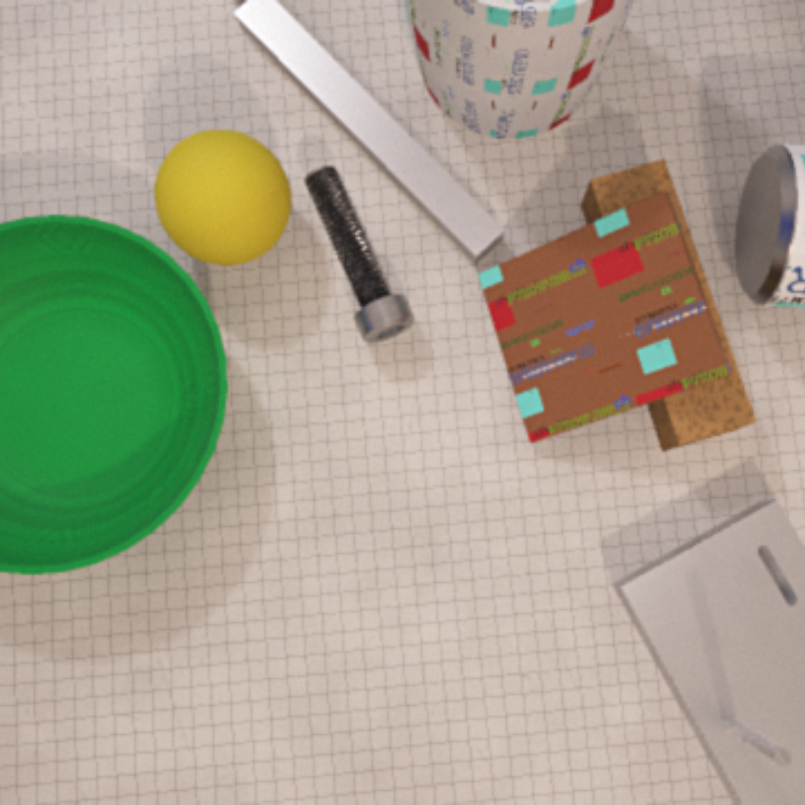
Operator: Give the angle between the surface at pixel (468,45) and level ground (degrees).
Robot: Roughly 89 degrees.
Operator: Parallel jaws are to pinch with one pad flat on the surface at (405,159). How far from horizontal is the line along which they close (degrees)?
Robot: Roughly 90 degrees.
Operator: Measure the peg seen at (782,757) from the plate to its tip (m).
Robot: Roughly 0.057 m.
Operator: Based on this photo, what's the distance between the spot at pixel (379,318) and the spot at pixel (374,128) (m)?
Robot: Roughly 0.092 m.
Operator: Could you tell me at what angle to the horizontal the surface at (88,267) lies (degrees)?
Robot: Roughly 45 degrees.
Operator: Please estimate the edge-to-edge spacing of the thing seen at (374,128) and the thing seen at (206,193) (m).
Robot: Roughly 0.038 m.
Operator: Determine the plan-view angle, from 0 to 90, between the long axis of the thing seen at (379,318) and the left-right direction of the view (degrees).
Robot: Roughly 66 degrees.
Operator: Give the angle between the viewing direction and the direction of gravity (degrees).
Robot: Roughly 9 degrees.
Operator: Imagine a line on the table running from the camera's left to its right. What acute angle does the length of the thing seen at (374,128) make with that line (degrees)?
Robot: Roughly 47 degrees.
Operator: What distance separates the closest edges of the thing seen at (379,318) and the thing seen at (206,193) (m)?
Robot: Roughly 0.009 m.
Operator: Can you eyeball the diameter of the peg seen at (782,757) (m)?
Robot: Roughly 0.006 m.
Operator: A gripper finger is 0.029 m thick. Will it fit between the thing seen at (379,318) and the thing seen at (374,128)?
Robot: No.
